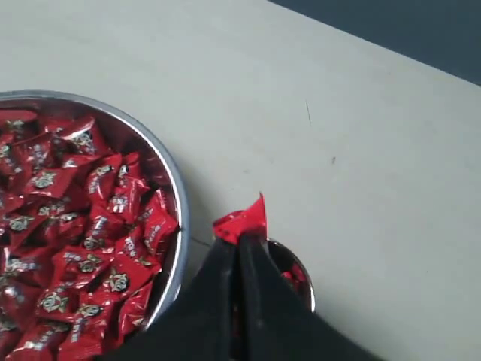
Question: Which side of the frame should the arm head for if it wants to avoid the steel bowl at (125, 134): right or left?
1) right
2) left
Answer: 1

Question: Pushing the red candy at (83, 134) from its left side in the image, would it travel toward the edge or the middle of the photo?
1) the middle
2) the edge
Answer: 1

Question: To put the red candy at (83, 134) at the image centre by sliding the object itself, should it move left or right?
1) right
2) left
Answer: 1

